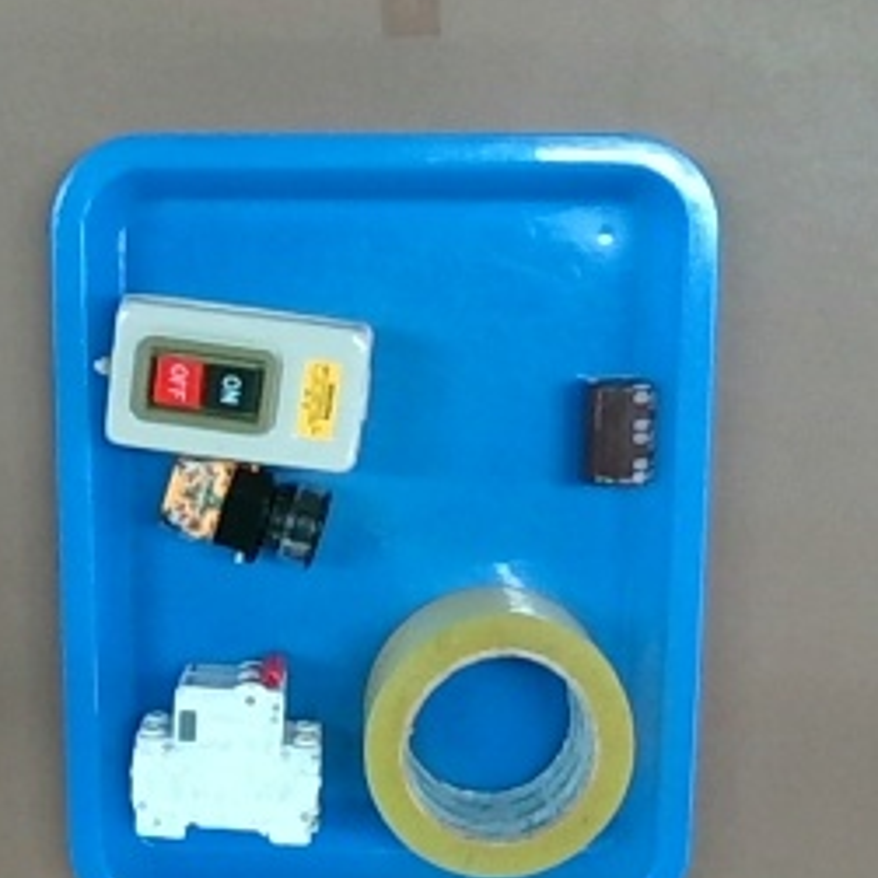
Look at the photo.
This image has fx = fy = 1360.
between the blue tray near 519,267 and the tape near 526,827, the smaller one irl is the tape.
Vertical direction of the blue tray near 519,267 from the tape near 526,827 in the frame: up
